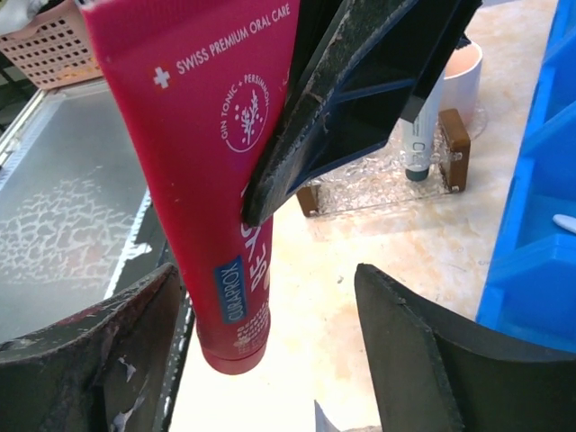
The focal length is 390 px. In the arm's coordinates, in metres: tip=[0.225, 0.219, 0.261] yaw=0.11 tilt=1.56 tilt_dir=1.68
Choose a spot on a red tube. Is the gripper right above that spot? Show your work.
Red tube: at (193, 56)
Where the gripper would land: (344, 420)
Error right in the picture: about 0.014 m (as if seen from straight overhead; perspective puts the point's pixel left of the landing spot)
Error up in the picture: about -0.024 m (as if seen from straight overhead; perspective puts the point's pixel above the landing spot)
Picture right, in the arm's axes = (cos(yaw), sin(yaw)) = (cos(0.11), sin(0.11)) = (0.994, 0.110)
Picture up, in the arm's axes = (-sin(yaw), cos(yaw)) = (-0.110, 0.994)
Move = error right * picture right + error up * picture up = 0.014 * (0.994, 0.110) + (-0.024) * (-0.110, 0.994) = (0.017, -0.022) m
New position = tip + move = (0.225, 0.219) + (0.017, -0.022) = (0.242, 0.197) m
Distance to move = sqrt(0.017^2 + (-0.022)^2) = 0.028 m
Lined up (within 0.02 m)? 0.028 >= 0.02, so no
